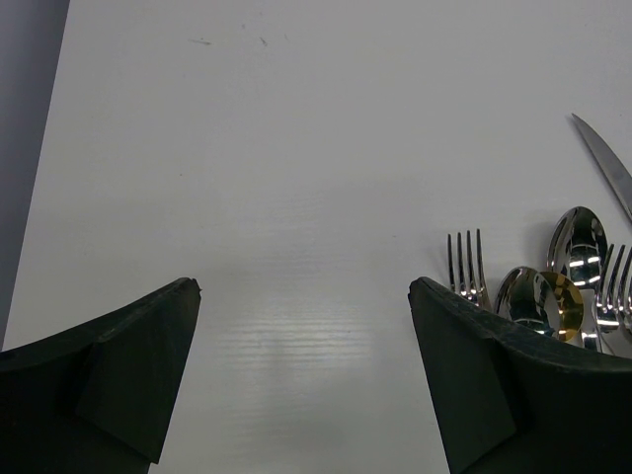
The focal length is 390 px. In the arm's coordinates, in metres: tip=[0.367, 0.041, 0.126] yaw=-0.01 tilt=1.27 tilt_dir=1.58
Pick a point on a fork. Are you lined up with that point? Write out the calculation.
Fork: pixel (472, 290)
Where the gripper would land, going straight down: (320, 330)
Offset right in the picture ≈ 0.102 m
Offset up in the picture ≈ 0.024 m
Picture right, in the arm's axes = (cos(yaw), sin(yaw)) = (cos(-0.01), sin(-0.01)) = (1.000, -0.010)
Picture up, in the arm's axes = (-sin(yaw), cos(yaw)) = (0.010, 1.000)
Move = offset right * picture right + offset up * picture up = 0.102 * (1.000, -0.010) + 0.024 * (0.010, 1.000) = (0.102, 0.023) m
Goal = tip + move = (0.367, 0.041) + (0.102, 0.023) = (0.469, 0.064) m
Distance to move = sqrt(0.102^2 + 0.023^2) = 0.105 m
Lined up (within 0.02 m)? 0.105 >= 0.02, so no
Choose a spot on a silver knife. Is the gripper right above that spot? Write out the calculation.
Silver knife: pixel (610, 165)
Where the gripper would land, going straight down: (320, 330)
Offset right in the picture ≈ 0.215 m
Offset up in the picture ≈ 0.114 m
Picture right, in the arm's axes = (cos(yaw), sin(yaw)) = (cos(-0.01), sin(-0.01)) = (1.000, -0.010)
Picture up, in the arm's axes = (-sin(yaw), cos(yaw)) = (0.010, 1.000)
Move = offset right * picture right + offset up * picture up = 0.215 * (1.000, -0.010) + 0.114 * (0.010, 1.000) = (0.216, 0.112) m
Goal = tip + move = (0.367, 0.041) + (0.216, 0.112) = (0.583, 0.153) m
Distance to move = sqrt(0.216^2 + 0.112^2) = 0.243 m
Lined up (within 0.02 m)? 0.243 >= 0.02, so no
